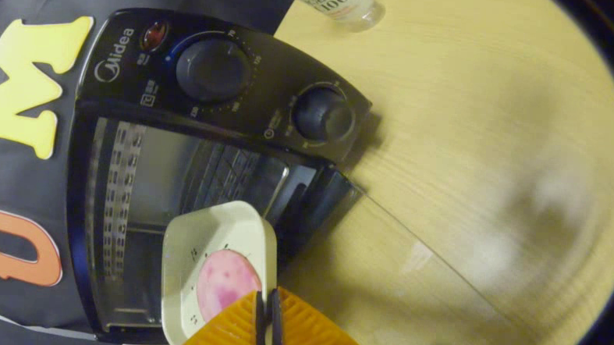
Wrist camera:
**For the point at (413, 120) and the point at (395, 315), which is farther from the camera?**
the point at (413, 120)

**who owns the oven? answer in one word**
unknown

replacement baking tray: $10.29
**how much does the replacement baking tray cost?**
the replacement baking tray costs $10.29.

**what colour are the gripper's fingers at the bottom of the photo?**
orange

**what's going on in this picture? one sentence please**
a gripper is by a pale square dish with a round pink item in it, next to a black midea toaster oven on a wooden table.

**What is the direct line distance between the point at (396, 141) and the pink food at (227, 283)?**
7.0 in

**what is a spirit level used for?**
a spirit level is used to check whether a surface is perfectly horizontal or vertical.

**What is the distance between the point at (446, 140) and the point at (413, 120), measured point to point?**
1.4 in

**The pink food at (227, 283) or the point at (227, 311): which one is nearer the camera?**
the point at (227, 311)

